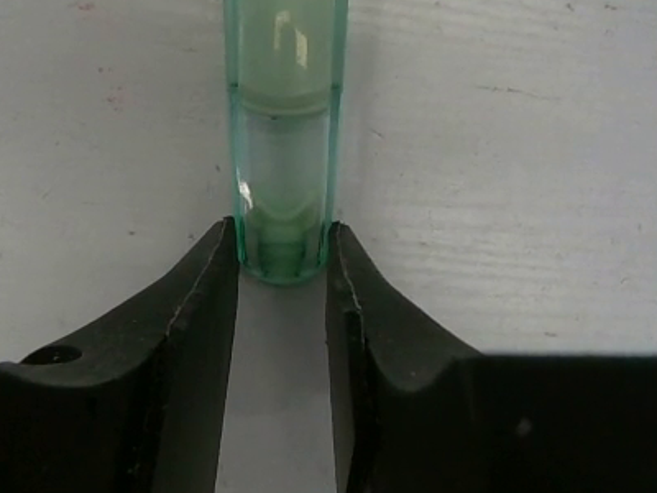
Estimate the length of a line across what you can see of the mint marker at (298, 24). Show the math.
Real size ~ 2.6 cm
Endpoints: (225, 24), (345, 24)
Apparent size = 345 - 225 = 120 px
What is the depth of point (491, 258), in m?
0.15
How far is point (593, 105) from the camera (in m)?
0.15
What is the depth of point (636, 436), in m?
0.03
